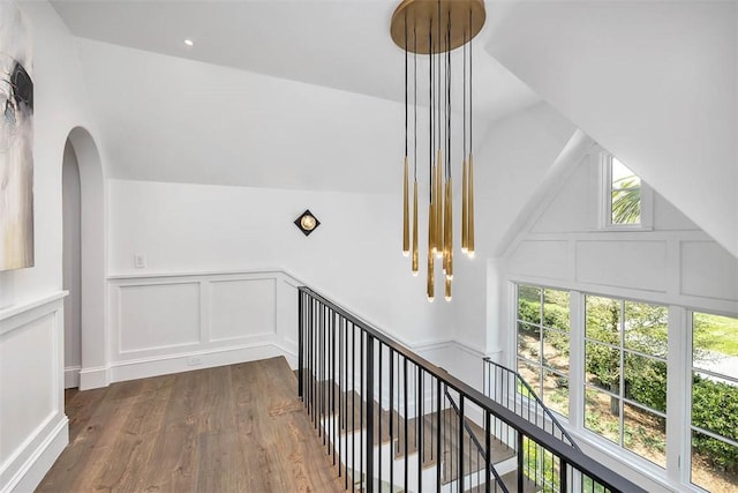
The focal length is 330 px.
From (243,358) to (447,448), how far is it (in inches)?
104

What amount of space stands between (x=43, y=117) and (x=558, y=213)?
4.35m

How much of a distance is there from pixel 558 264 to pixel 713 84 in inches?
94.9

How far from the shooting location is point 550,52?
2.13m

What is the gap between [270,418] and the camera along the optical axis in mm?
2441

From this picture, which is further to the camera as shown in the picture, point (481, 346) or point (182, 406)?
point (481, 346)

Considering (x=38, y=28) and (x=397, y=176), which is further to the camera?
(x=397, y=176)

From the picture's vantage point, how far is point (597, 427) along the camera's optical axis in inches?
135

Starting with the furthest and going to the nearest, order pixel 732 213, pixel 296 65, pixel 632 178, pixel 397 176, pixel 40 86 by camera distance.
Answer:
1. pixel 397 176
2. pixel 632 178
3. pixel 296 65
4. pixel 40 86
5. pixel 732 213

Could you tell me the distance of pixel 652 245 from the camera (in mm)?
2926

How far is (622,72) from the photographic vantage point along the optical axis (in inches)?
72.1

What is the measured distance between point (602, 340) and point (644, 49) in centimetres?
281

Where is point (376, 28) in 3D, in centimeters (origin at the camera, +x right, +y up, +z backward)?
(5, 138, -210)

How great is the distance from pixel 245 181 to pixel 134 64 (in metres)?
1.32

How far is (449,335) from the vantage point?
15.9ft

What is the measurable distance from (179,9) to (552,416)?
489 cm

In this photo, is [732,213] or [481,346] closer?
[732,213]

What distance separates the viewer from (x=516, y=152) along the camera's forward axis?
12.2 feet

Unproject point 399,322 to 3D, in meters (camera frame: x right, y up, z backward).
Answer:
(0.42, -1.05, -4.57)

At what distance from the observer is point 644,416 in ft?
10.2

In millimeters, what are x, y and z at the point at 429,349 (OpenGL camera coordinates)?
(863, -1462, -4723)

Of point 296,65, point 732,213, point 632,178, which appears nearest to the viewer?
point 732,213

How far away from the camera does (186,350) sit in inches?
131
